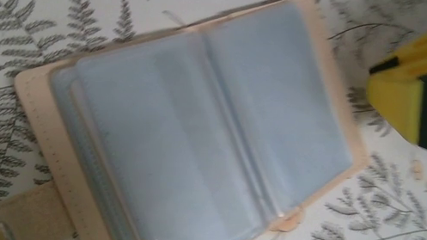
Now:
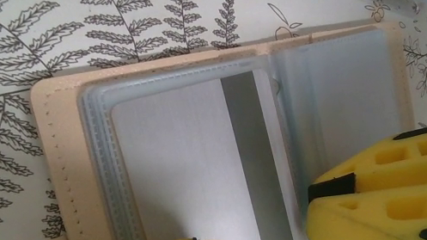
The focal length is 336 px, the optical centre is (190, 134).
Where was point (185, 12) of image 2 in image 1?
[86, 27]
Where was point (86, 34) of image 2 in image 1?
[1, 54]
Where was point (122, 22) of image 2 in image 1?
[31, 41]
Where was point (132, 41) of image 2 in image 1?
[41, 55]
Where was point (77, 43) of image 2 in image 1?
out of view
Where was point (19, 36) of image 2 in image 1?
out of view
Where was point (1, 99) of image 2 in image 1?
out of view
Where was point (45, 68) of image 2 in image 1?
out of view
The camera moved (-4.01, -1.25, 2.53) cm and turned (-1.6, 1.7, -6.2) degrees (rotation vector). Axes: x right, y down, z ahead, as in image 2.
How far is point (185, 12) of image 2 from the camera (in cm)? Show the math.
Same point in image 1: (86, 27)
Lens distortion: small
With the camera's turn undone = (86, 27) rotated by (1.6, -1.7, 6.2) degrees = (87, 4)
Parallax in x = 87 - 185 = -98 px
Pixels from centre = 87 - 190 = -103 px
Depth = (focal length * move right - pixels from centre * move ahead) / parallax = (336 * (-4.01) - (-103) * 2.53) / (-98) = (-1347.36 - (-260.59)) / (-98) = -1086.77 / (-98) = 11.1 cm
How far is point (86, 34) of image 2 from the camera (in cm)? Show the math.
Same point in image 1: (1, 54)
Lens distortion: small
With the camera's turn undone = (1, 54) rotated by (1.6, -1.7, 6.2) degrees = (-3, 22)
Parallax in x = -3 - 86 = -89 px
Pixels from centre = -3 - 190 = -193 px
Depth = (focal length * move right - pixels from centre * move ahead) / parallax = (336 * (-4.01) - (-193) * 2.53) / (-89) = (-1347.36 - (-488.29)) / (-89) = -859.07 / (-89) = 9.7 cm
